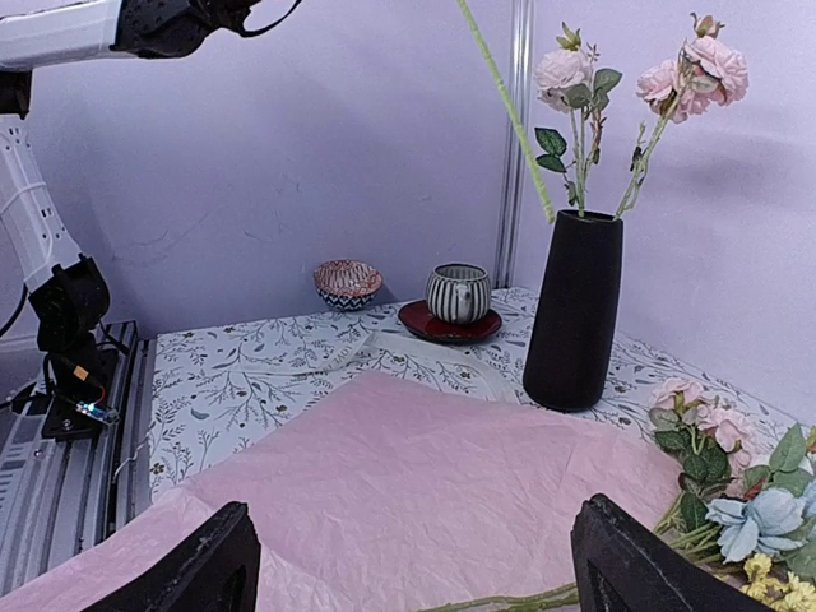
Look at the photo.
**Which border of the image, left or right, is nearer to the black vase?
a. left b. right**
b.

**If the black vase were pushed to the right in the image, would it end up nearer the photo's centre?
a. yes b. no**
b.

